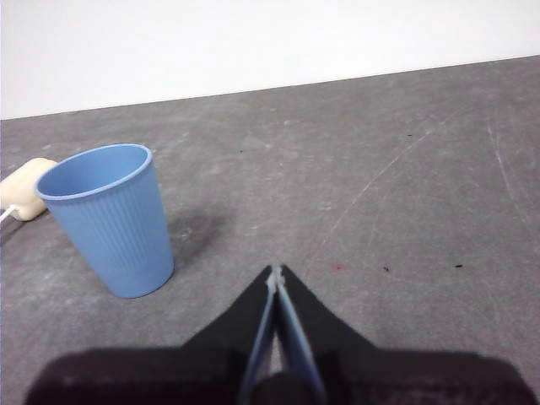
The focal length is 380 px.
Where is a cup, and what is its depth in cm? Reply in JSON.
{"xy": [102, 196], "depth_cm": 25.2}
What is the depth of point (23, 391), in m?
0.252
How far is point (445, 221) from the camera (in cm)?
32.9
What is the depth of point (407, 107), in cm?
55.6
